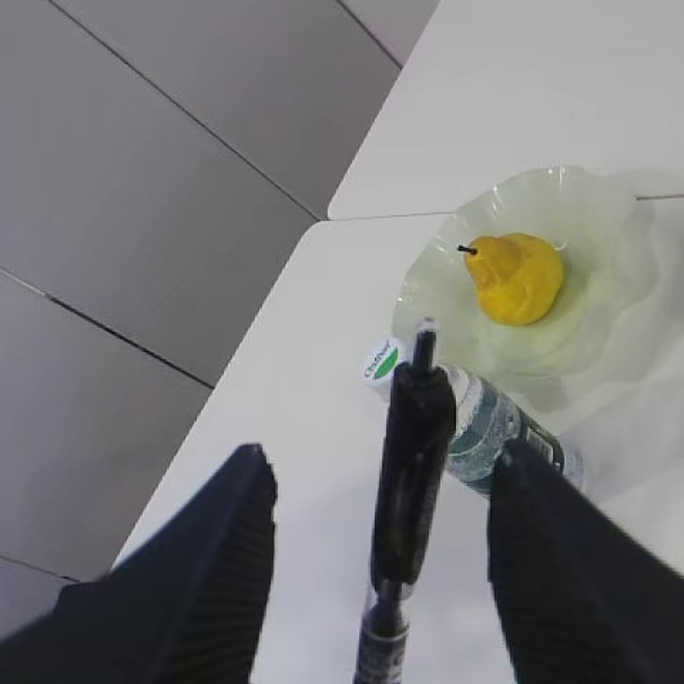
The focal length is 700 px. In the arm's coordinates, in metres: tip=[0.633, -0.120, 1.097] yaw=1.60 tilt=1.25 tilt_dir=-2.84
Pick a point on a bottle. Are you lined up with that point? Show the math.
Bottle: at (490, 419)
Where the gripper would land, going straight down: (402, 478)
Gap right in the image ≈ -0.090 m (as if seen from straight overhead; perspective puts the point's pixel right of the landing spot)
Gap up in the image ≈ 0.159 m
Image right, in the arm's axes = (cos(yaw), sin(yaw)) = (cos(1.60), sin(1.60)) = (-0.029, 1.000)
Image up, in the arm's axes = (-sin(yaw), cos(yaw)) = (-1.000, -0.029)
Move = gap right · image right + gap up · image up = -0.090 · (-0.029, 1.000) + 0.159 · (-1.000, -0.029) = (-0.156, -0.095) m
New position = tip + move = (0.633, -0.120) + (-0.156, -0.095) = (0.477, -0.215) m
Distance to move = √((-0.156)² + (-0.095)²) = 0.183 m
Lined up (within 0.02 m)? 0.183 ≥ 0.02, so no
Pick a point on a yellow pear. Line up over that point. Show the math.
Yellow pear: at (516, 270)
Where the gripper would land, going straight down: (402, 478)
Gap right in the image ≈ -0.078 m (as if seen from straight overhead; perspective puts the point's pixel right of the landing spot)
Gap up in the image ≈ 0.315 m
Image right, in the arm's axes = (cos(yaw), sin(yaw)) = (cos(1.60), sin(1.60)) = (-0.029, 1.000)
Image up, in the arm's axes = (-sin(yaw), cos(yaw)) = (-1.000, -0.029)
Move = gap right · image right + gap up · image up = -0.078 · (-0.029, 1.000) + 0.315 · (-1.000, -0.029) = (-0.313, -0.087) m
New position = tip + move = (0.633, -0.120) + (-0.313, -0.087) = (0.320, -0.207) m
Distance to move = √((-0.313)² + (-0.087)²) = 0.325 m
Lined up before moving (within 0.02 m)? 0.325 ≥ 0.02, so no
